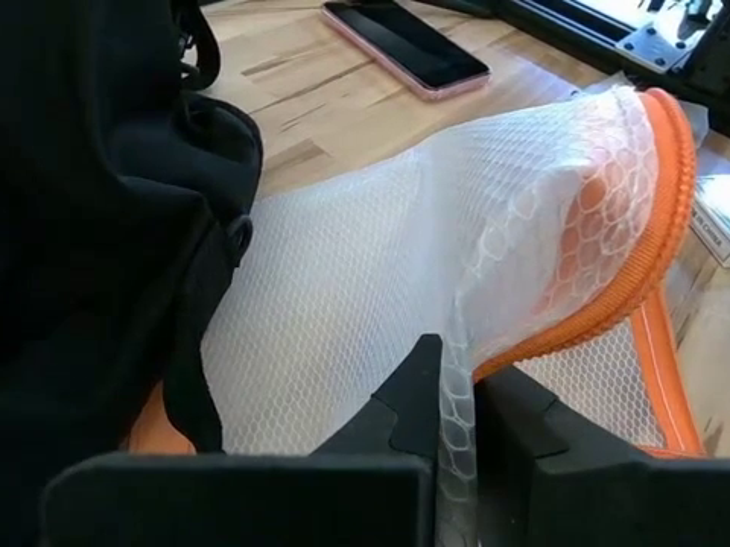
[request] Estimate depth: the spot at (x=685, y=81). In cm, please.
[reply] About 39.9 cm.
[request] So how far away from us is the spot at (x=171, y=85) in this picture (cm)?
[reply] About 22.1 cm.
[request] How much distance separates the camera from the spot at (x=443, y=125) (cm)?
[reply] About 35.8 cm.
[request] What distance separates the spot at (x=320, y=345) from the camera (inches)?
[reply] About 8.7 in.
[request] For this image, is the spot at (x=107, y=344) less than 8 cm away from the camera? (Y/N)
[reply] N.
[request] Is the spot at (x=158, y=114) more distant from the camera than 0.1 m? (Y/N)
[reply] Y.
